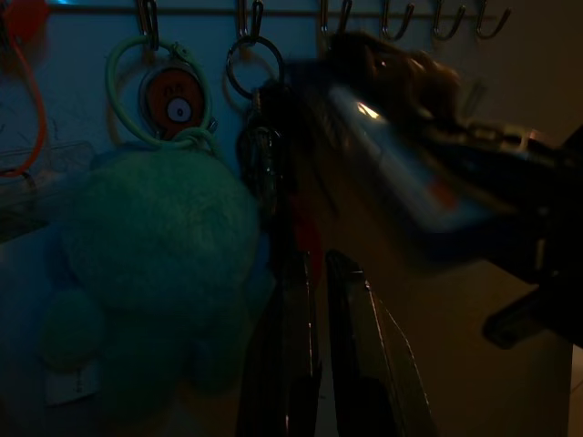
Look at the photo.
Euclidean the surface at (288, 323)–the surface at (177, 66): 11.9 centimetres
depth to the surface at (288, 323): 7.9 centimetres
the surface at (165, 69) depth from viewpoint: 14.5 centimetres
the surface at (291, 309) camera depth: 8.2 centimetres
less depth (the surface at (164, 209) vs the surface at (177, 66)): the surface at (164, 209)
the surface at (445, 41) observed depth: 24.3 centimetres
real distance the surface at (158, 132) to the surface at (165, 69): 2.5 centimetres
